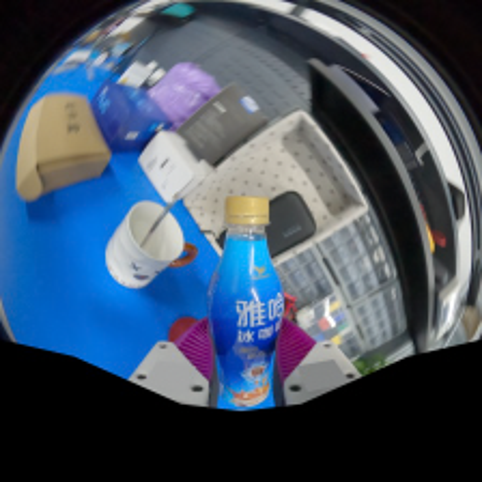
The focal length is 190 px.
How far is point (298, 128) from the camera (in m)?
0.366
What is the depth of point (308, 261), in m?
0.494
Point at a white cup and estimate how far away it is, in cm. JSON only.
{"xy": [132, 265], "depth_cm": 18.6}
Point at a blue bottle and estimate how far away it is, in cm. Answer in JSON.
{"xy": [246, 302], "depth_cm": 9.8}
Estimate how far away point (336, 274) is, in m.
0.480
